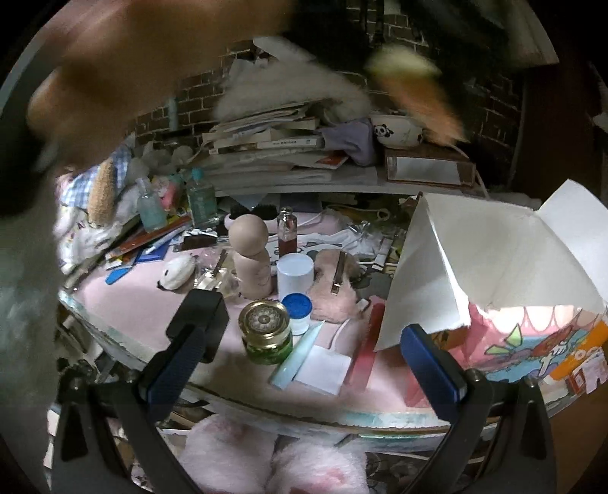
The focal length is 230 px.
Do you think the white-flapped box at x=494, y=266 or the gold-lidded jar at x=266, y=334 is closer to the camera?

the gold-lidded jar

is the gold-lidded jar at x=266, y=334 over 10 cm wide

no

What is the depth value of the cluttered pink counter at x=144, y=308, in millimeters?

roughly 246 mm

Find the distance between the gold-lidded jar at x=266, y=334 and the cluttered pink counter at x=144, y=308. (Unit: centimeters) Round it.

roughly 19 cm

